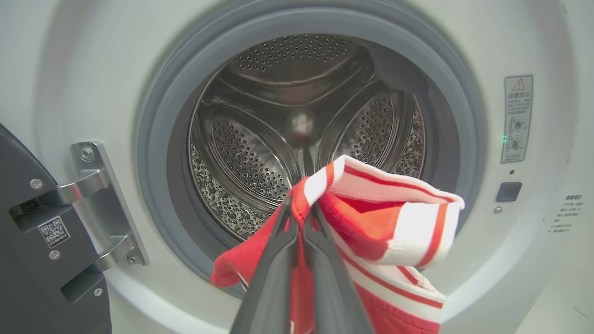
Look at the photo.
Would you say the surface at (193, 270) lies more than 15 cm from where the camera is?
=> Yes.
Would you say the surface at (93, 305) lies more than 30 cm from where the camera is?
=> No.
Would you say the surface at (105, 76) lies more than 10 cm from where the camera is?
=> Yes.
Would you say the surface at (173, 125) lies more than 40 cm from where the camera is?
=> No.
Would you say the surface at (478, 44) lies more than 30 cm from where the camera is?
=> No.
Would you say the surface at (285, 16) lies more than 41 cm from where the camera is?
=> No.
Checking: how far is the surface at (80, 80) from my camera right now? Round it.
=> About 17 cm.
